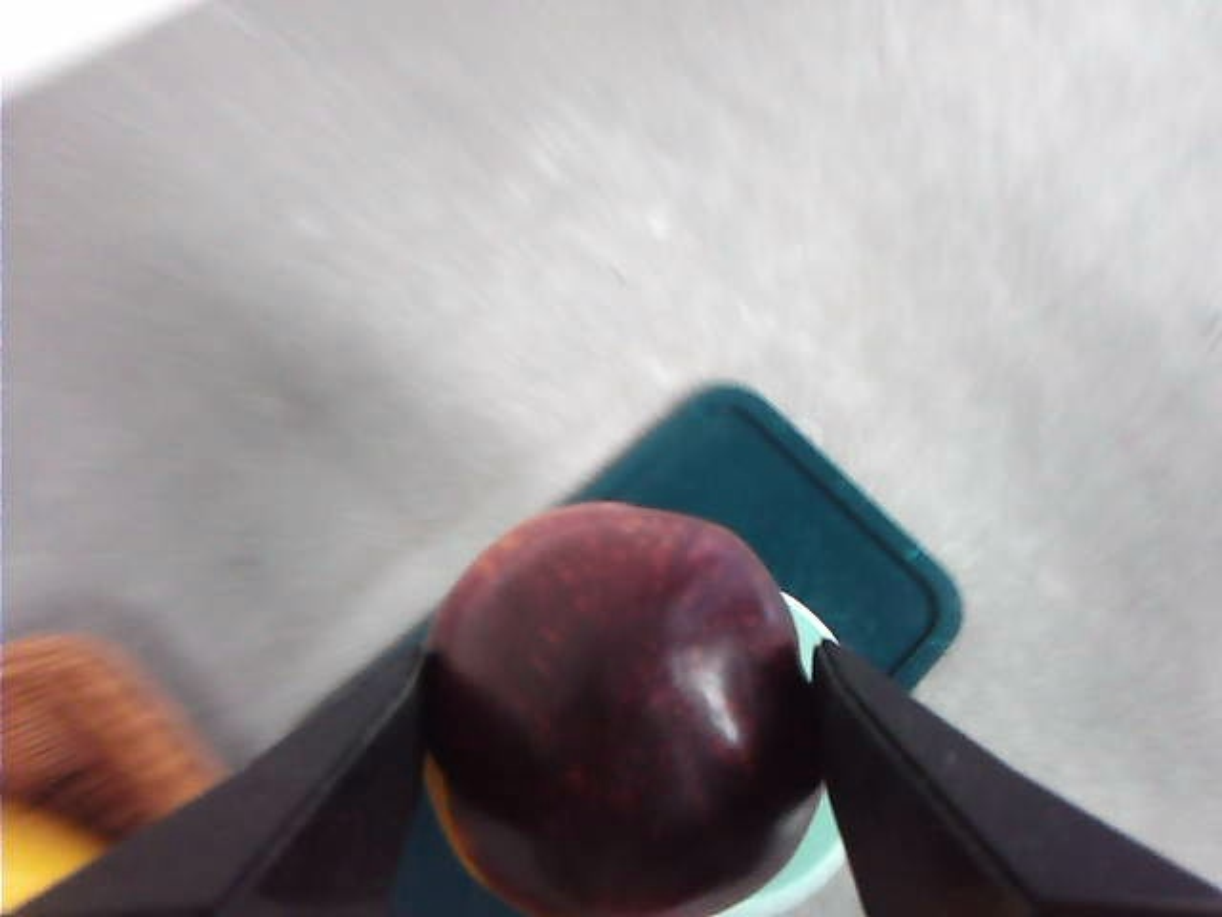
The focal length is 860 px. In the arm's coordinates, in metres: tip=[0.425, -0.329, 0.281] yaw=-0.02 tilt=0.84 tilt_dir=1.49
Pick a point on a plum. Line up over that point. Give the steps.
Plum: at (619, 709)
Spot straight below the gripper: (632, 668)
Gap right in the image: about -0.003 m
Gap up in the image: about -0.009 m
Image right, in the arm's axes = (cos(yaw), sin(yaw)) = (cos(-0.02), sin(-0.02)) = (1.000, -0.020)
Image up, in the arm's axes = (-sin(yaw), cos(yaw)) = (0.020, 1.000)
Move = gap right * image right + gap up * image up = -0.003 * (1.000, -0.020) + (-0.009) * (0.020, 1.000) = (-0.003, -0.009) m
Target = tip + move = (0.425, -0.329) + (-0.003, -0.009) = (0.422, -0.338) m
Distance to move = sqrt((-0.003)^2 + (-0.009)^2) = 0.009 m
Lined up before moving (within 0.02 m)? 0.009 < 0.02, so yes
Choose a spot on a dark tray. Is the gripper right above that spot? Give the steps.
Dark tray: at (764, 478)
Spot straight below the gripper: (632, 668)
Gap right in the image: about 0.082 m
Gap up in the image: about 0.154 m
Image right, in the arm's axes = (cos(yaw), sin(yaw)) = (cos(-0.02), sin(-0.02)) = (1.000, -0.020)
Image up, in the arm's axes = (-sin(yaw), cos(yaw)) = (0.020, 1.000)
Move = gap right * image right + gap up * image up = 0.082 * (1.000, -0.020) + 0.154 * (0.020, 1.000) = (0.085, 0.152) m
Target = tip + move = (0.425, -0.329) + (0.085, 0.152) = (0.510, -0.177) m
Distance to move = sqrt(0.085^2 + 0.152^2) = 0.174 m
Lined up (within 0.02 m)? 0.174 >= 0.02, so no
